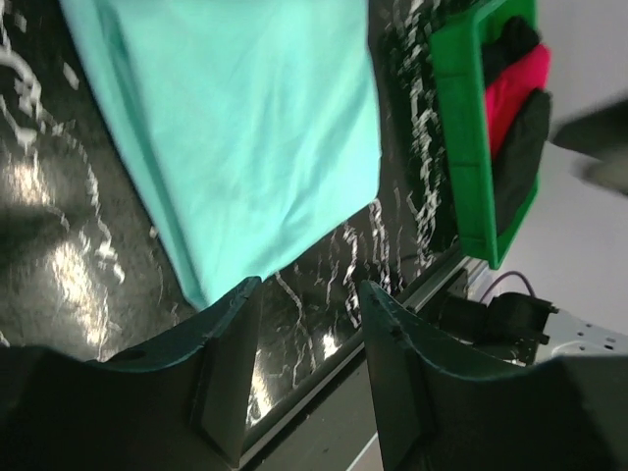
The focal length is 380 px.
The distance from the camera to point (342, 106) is 33.0 cm.
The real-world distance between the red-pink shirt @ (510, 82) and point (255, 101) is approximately 44.1 cm.
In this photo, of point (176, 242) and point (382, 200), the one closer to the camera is point (176, 242).
